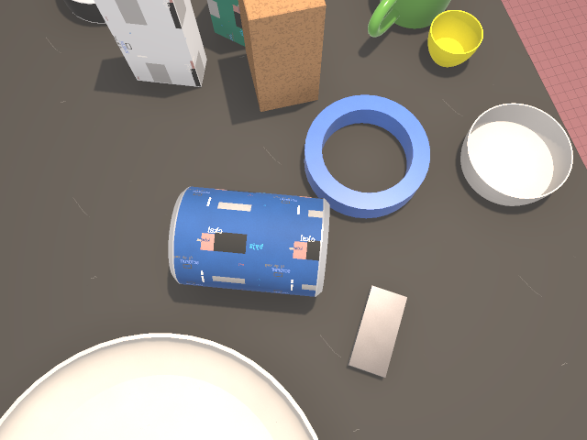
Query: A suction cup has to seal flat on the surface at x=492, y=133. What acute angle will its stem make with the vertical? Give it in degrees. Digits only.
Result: 0
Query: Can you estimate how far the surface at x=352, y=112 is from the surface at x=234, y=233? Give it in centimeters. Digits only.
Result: 16.1
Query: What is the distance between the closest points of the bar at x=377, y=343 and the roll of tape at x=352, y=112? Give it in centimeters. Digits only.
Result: 5.9
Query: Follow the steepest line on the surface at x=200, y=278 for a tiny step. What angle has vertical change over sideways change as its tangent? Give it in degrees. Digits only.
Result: 69
